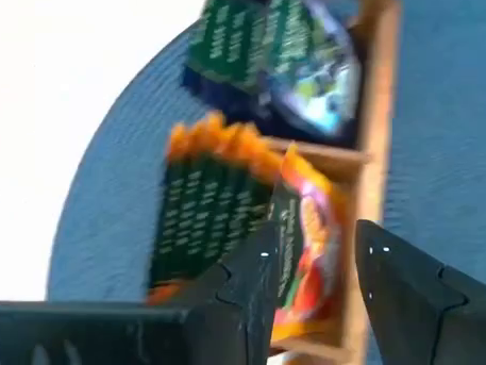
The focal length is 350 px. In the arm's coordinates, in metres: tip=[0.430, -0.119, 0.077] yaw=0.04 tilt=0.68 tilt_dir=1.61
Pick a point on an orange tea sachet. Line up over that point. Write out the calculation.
Orange tea sachet: at (307, 243)
Spot straight below the gripper: (304, 244)
Error right in the picture ≈ 0.002 m
Error up in the picture ≈ 0.001 m
Picture right, in the arm's axes = (cos(yaw), sin(yaw)) = (cos(0.04), sin(0.04)) = (0.999, 0.040)
Picture up, in the arm's axes = (-sin(yaw), cos(yaw)) = (-0.040, 0.999)
Move = error right * picture right + error up * picture up = 0.002 * (0.999, 0.040) + 0.001 * (-0.040, 0.999) = (0.002, 0.001) m
Goal = tip + move = (0.430, -0.119) + (0.002, 0.001) = (0.432, -0.118) m
Length of the move = sqrt(0.002^2 + 0.001^2) = 0.002 m
Lined up before moving (within 0.02 m)? 0.002 < 0.02, so yes
